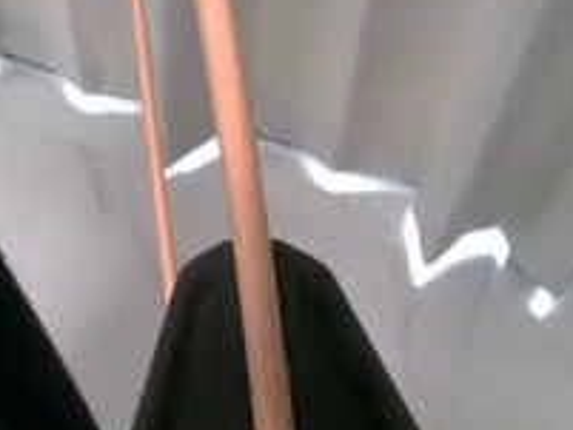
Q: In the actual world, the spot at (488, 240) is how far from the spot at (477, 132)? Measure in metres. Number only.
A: 0.24
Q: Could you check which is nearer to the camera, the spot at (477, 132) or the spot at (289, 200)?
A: spot at (477, 132)
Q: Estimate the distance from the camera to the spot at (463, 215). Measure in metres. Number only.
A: 1.33
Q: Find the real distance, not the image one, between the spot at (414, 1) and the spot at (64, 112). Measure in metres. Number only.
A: 0.61
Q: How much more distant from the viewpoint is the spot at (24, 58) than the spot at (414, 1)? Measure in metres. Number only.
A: 0.32
